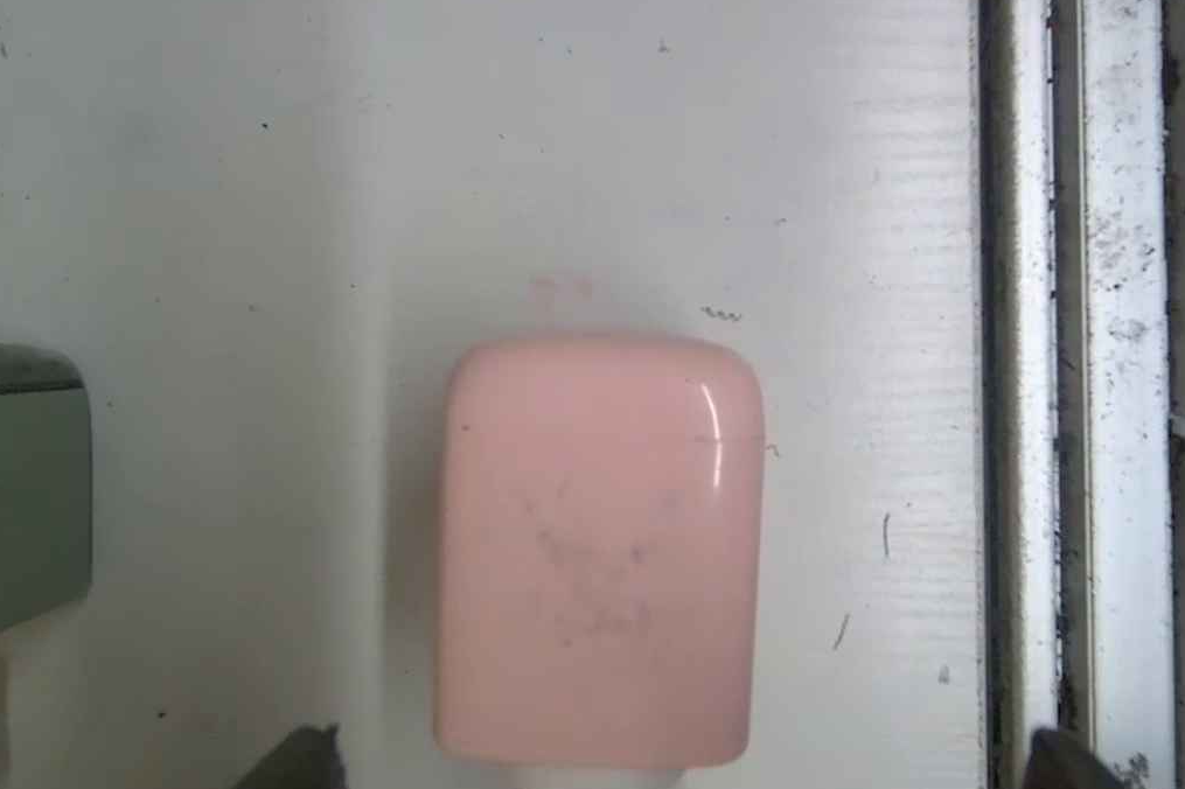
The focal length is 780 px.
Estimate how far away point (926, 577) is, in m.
0.201
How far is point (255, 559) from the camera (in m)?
0.196
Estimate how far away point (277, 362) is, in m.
0.197
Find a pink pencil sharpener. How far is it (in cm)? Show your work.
Pixel: (604, 434)
Endpoints: (440, 573), (756, 590)
Size in pixels = sqrt((756 - 440)^2 + (590 - 573)^2) = 316 px
Real size ≈ 5.1 cm
Distance from the camera = focal length * real size / size in pixels = 780 * 5.1 / 316 = 12.6 cm
